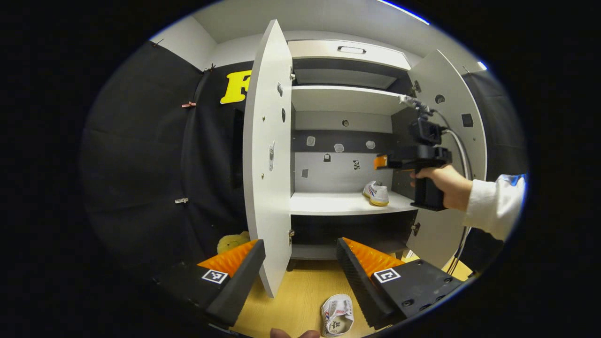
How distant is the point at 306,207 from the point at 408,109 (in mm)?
597

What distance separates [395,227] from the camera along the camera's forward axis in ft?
1.789

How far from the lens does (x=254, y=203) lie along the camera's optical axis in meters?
0.203

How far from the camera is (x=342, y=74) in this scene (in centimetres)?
52.0

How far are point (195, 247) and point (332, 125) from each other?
1.232 metres

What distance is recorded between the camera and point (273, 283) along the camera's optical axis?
24.7 cm

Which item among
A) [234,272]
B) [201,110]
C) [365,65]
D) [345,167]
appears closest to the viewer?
[234,272]

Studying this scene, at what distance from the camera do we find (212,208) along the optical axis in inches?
32.92

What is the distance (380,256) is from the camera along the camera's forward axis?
3.58 inches

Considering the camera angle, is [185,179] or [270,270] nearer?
[270,270]

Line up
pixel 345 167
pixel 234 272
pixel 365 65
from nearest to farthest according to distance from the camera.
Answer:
pixel 234 272
pixel 365 65
pixel 345 167

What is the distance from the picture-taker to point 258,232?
0.207m

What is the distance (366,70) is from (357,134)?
1.155 feet

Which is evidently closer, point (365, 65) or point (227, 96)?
point (365, 65)

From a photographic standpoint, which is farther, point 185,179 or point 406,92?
point 185,179

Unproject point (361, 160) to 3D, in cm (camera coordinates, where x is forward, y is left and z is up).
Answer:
(67.1, -29.1, 5.7)

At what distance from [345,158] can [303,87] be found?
1.324ft

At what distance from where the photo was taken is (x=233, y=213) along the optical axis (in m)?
0.864

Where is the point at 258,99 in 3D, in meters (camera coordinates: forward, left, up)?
(0.193, 0.062, 0.120)

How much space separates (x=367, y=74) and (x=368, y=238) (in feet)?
2.647

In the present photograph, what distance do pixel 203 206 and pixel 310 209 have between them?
76.8 centimetres

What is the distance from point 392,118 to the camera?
60.3 centimetres

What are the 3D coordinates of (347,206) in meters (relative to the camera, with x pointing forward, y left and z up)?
(0.485, -0.160, -0.138)
